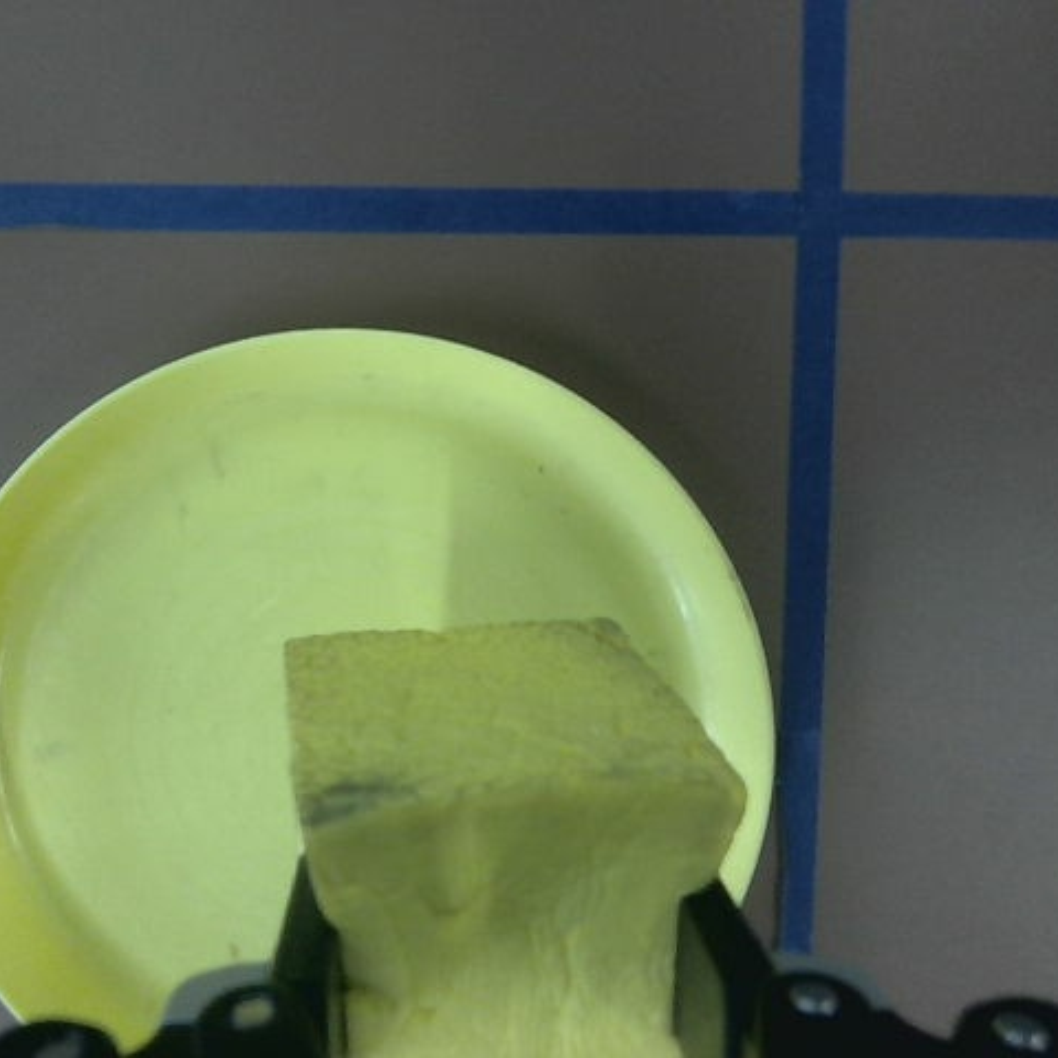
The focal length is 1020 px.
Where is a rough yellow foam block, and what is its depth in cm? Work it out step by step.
Position in the image: (514, 799)
Edge pixels: (308, 855), (733, 832)
Span in pixels = √((733 − 308)² + (855 − 832)²) = 426 px
True span ≈ 5.5 cm
Depth = focal length × true span / span in pixels = 1020 × 5.5 / 426 = 13.2 cm
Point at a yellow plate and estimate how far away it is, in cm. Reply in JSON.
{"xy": [278, 486], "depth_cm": 22.8}
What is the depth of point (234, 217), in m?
0.23
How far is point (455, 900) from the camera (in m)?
0.13
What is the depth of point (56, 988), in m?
0.23
